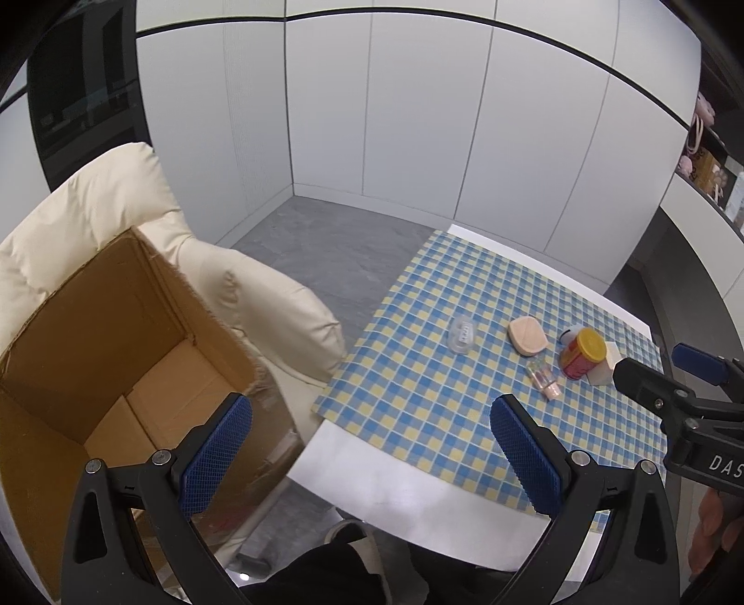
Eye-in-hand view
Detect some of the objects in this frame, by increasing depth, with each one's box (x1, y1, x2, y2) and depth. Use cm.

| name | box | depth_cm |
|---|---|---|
| red jar with yellow lid | [559, 328, 607, 380] | 30.3 |
| white box | [587, 342, 624, 386] | 31.1 |
| blue checkered tablecloth | [315, 231, 665, 514] | 32.9 |
| clear plastic container | [447, 314, 476, 353] | 36.9 |

